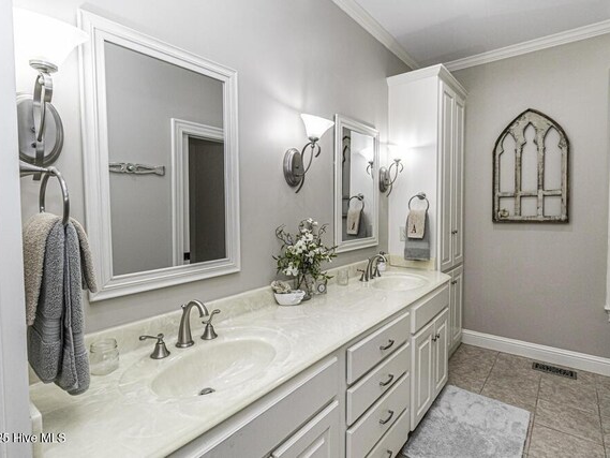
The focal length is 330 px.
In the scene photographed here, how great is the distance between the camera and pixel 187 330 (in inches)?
48.6

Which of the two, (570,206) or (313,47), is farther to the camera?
(570,206)

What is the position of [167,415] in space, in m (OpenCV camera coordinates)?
(-0.33, 0.45, 0.81)

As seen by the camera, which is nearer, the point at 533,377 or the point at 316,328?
the point at 316,328

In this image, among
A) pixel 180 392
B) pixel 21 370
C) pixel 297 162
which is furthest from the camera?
pixel 297 162

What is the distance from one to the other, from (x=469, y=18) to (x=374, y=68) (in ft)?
2.44

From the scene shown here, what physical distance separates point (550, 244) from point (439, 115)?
1.46 m

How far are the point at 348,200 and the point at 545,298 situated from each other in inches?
79.2

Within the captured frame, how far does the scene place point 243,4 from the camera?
154 cm

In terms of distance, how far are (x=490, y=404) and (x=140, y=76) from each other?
2730 mm

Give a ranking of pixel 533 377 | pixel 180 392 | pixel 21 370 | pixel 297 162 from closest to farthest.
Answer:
pixel 21 370, pixel 180 392, pixel 297 162, pixel 533 377

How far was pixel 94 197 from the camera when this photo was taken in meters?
1.10

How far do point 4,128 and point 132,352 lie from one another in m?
0.86

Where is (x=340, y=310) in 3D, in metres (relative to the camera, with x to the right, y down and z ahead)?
(0.17, 0.40, 1.62)

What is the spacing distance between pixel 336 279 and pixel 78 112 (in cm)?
159

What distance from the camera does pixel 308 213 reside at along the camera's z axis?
196 centimetres

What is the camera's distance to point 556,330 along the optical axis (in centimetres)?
279

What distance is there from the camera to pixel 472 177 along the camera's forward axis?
3.12m

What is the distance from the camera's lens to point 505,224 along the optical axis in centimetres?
296

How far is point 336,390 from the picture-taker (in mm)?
1243

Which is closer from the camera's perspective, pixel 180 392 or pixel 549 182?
pixel 180 392

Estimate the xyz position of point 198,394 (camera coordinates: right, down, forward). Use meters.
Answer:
(-0.36, 0.56, 1.13)

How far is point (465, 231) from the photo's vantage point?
3.17m
